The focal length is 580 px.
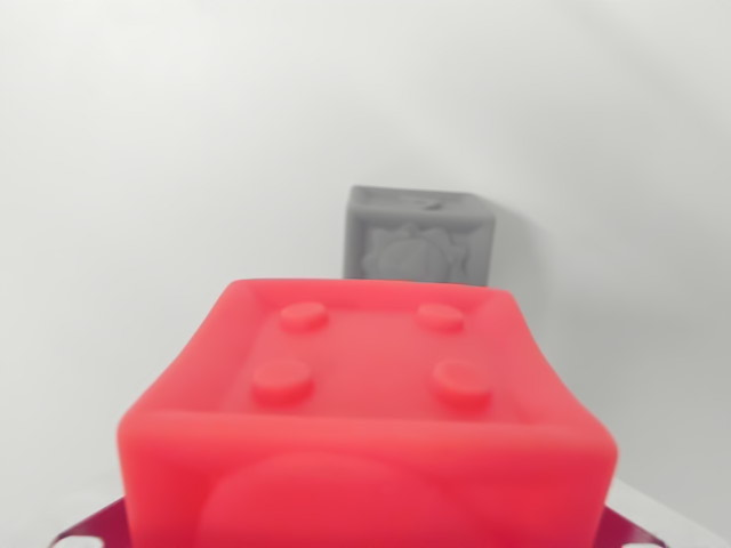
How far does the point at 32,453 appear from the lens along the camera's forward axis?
296mm

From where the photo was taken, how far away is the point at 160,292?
272mm

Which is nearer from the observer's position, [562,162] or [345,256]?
[345,256]

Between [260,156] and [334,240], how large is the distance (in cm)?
4.9

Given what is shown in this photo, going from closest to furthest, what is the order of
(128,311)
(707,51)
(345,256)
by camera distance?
(345,256)
(707,51)
(128,311)

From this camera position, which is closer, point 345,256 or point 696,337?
point 345,256

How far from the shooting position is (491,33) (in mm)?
241

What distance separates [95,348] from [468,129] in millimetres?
203

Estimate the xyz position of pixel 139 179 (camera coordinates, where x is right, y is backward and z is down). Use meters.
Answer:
(-0.103, -0.257, -0.043)

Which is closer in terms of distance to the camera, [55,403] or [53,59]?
[53,59]

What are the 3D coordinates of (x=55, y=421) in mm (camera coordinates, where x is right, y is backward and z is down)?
(-159, -291, 73)

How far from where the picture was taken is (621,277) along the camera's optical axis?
0.27 m

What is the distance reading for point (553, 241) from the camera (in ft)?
0.87

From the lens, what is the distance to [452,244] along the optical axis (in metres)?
0.21

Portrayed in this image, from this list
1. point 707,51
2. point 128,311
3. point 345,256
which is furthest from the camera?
point 128,311

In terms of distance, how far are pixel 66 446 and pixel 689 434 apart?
0.31 meters

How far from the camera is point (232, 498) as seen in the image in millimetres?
67

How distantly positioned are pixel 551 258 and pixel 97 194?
207mm

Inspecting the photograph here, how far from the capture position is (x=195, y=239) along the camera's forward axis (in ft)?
0.87

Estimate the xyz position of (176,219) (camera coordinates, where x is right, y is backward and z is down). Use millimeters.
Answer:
(-89, -262, -25)

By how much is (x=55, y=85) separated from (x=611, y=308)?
0.875 ft

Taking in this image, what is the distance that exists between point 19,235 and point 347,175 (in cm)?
15.1

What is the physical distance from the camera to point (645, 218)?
0.26m
